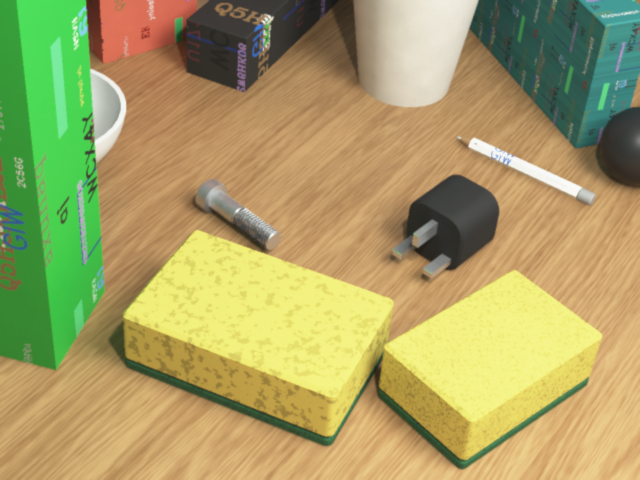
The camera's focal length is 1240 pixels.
The pencil at 529,170 is how far from the camera?

30 inches.

Depth estimate for the plug at 450,224, please.

27 inches.

If I'm looking through this camera, how far away is the sponge at 487,367?

23 inches.

Is the bolt at 235,213 less than 70 inches away from where the picture was taken? Return a boolean.

True

the depth at the spot at pixel 469,456?

23 inches.

